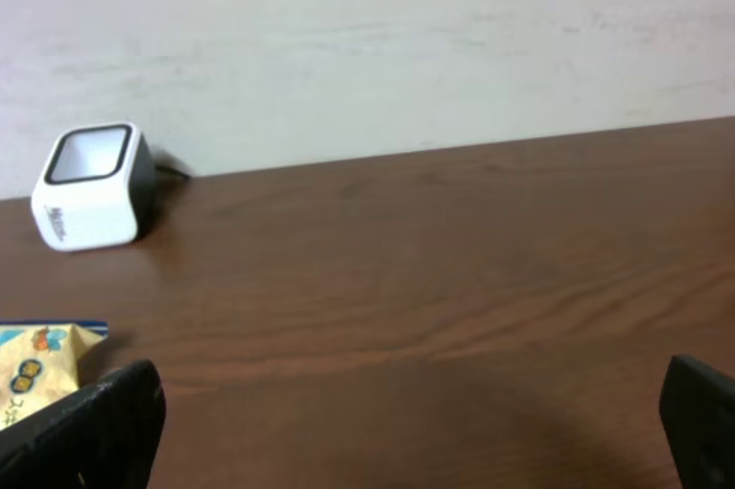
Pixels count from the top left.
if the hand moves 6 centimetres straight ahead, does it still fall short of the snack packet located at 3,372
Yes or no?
Yes.
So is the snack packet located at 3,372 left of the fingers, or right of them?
left
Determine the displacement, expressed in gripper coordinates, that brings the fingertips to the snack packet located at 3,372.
23.3 centimetres to the left, 12.0 centimetres down and 14.7 centimetres forward.
